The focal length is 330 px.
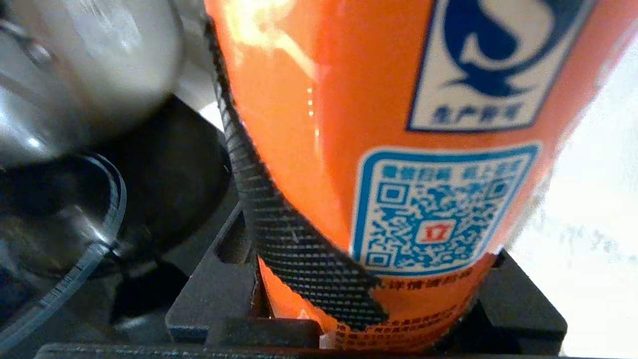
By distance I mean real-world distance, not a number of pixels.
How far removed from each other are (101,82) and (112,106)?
2.1 cm

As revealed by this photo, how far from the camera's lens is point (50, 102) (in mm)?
216

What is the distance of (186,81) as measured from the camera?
296 mm

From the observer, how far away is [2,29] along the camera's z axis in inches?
6.99

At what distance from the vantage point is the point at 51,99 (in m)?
0.215

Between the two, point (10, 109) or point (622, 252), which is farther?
point (10, 109)

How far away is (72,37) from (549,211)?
0.968 feet

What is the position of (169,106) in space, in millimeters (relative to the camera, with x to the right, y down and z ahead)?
(-135, -69, 286)

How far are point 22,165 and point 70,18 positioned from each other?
116mm

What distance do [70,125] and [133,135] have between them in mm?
44

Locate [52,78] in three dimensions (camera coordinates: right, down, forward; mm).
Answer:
(-175, -69, 208)

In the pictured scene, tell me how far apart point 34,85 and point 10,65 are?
16 mm

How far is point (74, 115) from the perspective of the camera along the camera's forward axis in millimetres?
230

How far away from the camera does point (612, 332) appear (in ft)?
0.423

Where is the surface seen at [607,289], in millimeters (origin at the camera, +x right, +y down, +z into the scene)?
(122, 45, 137)

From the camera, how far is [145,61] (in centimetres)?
25.1

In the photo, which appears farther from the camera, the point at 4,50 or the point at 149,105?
the point at 149,105

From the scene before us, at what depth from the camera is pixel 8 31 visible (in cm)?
18.0

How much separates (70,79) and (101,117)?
1.39 inches

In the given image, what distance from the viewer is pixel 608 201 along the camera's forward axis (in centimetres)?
15.3

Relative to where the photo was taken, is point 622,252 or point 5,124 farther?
point 5,124
